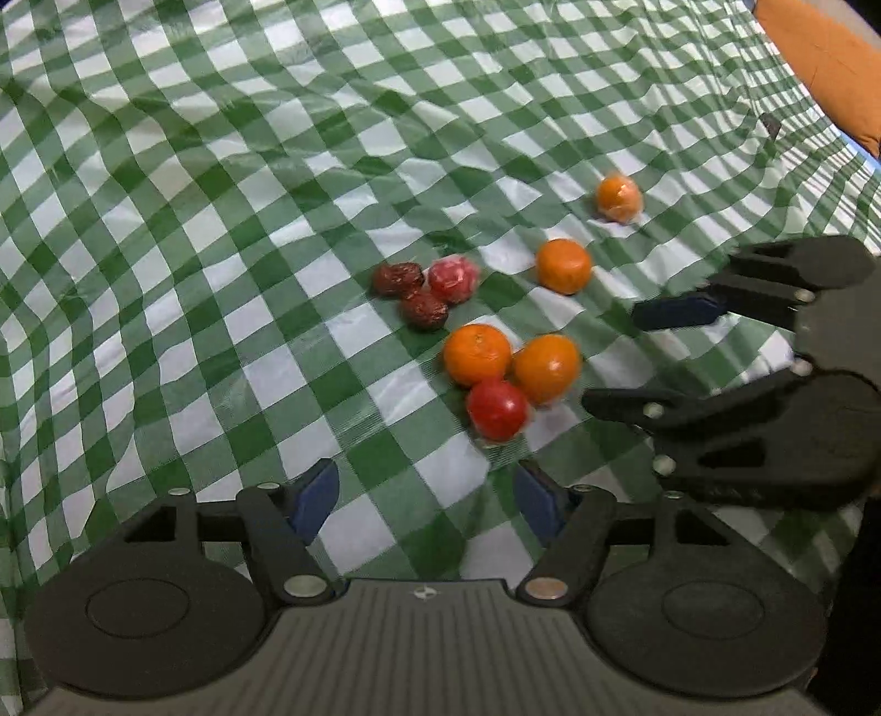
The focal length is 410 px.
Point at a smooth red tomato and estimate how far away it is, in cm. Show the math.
Pixel: (497, 411)
Opposite edges: (480, 382), (515, 435)
Size in pixels = √((515 - 480)² + (435 - 382)²) = 64 px
Real size ≈ 3.2 cm
Depth = focal length × real size / size in pixels = 410 × 3.2 / 64 = 20.5 cm
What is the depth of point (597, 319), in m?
0.238
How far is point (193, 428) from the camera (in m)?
0.223
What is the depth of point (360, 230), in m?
0.295
